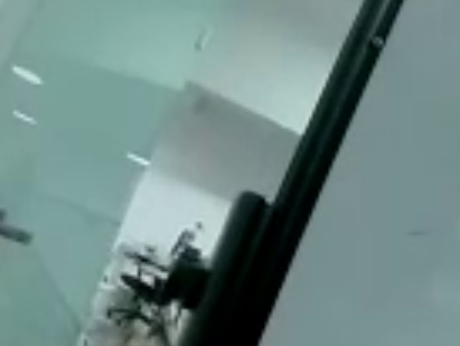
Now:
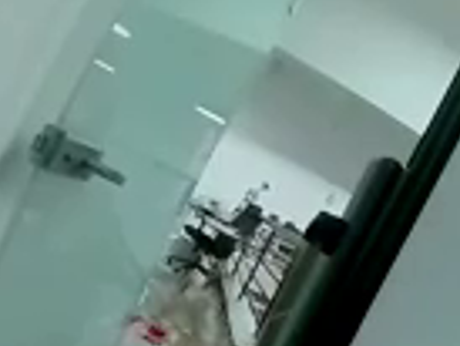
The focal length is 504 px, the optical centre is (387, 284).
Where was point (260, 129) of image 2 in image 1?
[187, 168]
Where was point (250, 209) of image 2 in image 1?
[187, 252]
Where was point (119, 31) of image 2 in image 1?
[28, 79]
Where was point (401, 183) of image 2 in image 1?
[268, 214]
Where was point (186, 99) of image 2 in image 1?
[107, 144]
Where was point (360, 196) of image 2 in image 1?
[224, 234]
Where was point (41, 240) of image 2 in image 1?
out of view
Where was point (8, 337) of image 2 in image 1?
out of view
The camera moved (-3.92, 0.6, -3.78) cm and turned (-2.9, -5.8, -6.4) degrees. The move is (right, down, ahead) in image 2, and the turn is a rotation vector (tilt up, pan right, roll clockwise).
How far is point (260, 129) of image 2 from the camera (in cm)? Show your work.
In image 1: (187, 168)
Lens distortion: too large to triangulate
Depth by eye ≈ 364.7 cm
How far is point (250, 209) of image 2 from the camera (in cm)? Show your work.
In image 1: (187, 252)
Lens distortion: too large to triangulate
Depth by eye ≈ 382.5 cm
